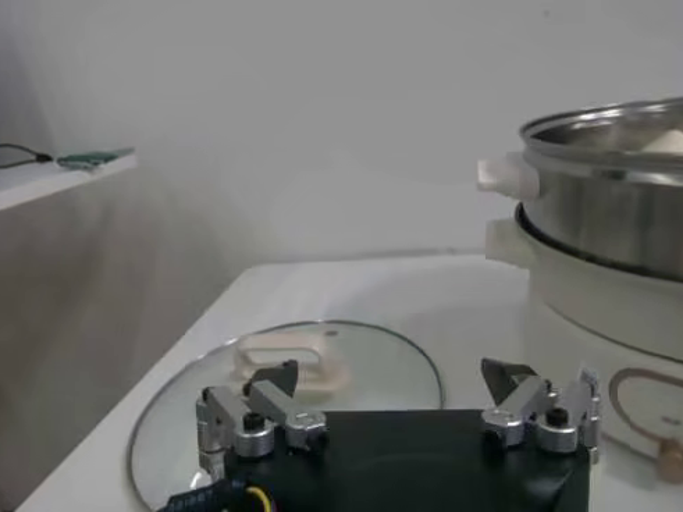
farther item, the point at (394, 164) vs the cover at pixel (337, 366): point at (394, 164)
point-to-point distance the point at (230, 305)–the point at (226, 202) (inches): 8
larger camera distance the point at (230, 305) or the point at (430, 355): point at (230, 305)
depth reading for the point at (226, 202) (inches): 30
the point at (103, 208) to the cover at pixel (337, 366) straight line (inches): 23
